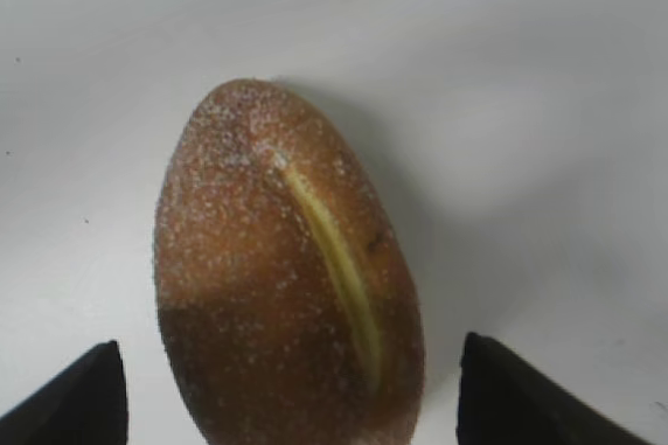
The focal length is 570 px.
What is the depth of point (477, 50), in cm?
18.0
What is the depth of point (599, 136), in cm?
18.1
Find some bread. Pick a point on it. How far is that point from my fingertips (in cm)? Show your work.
Where the fingertips would meet: pixel (291, 379), depth ≈ 12.1 cm
Bread: pixel (287, 308), depth ≈ 12.1 cm
Ahead = object depth - fingertip depth = 12.1 - 12.1 = 0.0 cm
Right of the fingertips ≈ -0.1 cm
Down from the fingertips ≈ -1.5 cm
Straight-line distance = √(ahead² + right² + down²) = √(0.0² + (-0.1)² + (-1.5)²) = 1.5 cm
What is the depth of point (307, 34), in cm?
18.3
